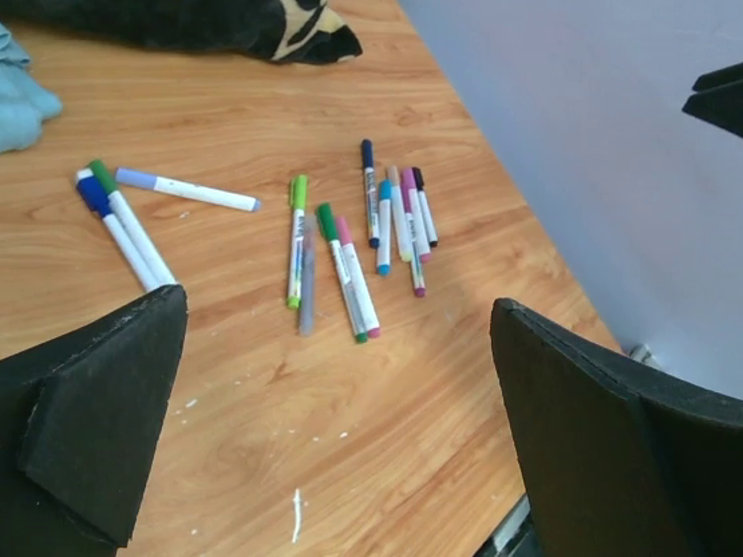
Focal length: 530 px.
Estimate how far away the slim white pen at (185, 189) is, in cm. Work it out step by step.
True span ≈ 12.2 cm
Edge pixels: (115, 174), (260, 206)
Apparent span = √((260 − 115)² + (206 − 174)²) = 148 px
Depth = focal length × true span ÷ apparent span = 530 × 12.2 ÷ 148 = 43.7 cm
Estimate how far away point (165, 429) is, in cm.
34.1
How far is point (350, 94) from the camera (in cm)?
64.7
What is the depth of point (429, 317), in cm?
53.4
